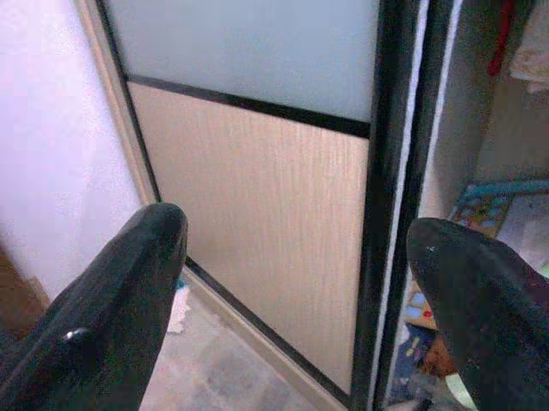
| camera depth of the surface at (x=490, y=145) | 80.3 cm |
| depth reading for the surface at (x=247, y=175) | 66.1 cm |
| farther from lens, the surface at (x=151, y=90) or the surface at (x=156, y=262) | The surface at (x=151, y=90) |
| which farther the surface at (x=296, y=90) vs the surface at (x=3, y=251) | The surface at (x=3, y=251) |
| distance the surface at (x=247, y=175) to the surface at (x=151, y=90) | 36.3 cm |
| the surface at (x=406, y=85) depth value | 36.8 cm |
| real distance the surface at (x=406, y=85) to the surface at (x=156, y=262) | 36.2 cm |
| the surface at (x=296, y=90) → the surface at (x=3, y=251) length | 90.4 cm |
